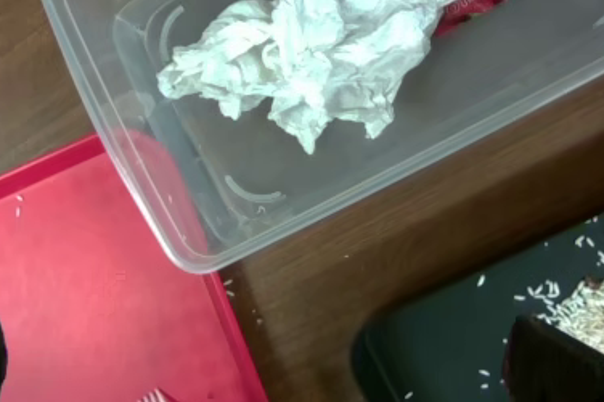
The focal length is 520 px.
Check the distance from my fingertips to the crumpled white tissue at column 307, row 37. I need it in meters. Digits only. 0.234
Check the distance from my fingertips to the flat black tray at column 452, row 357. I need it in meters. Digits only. 0.276
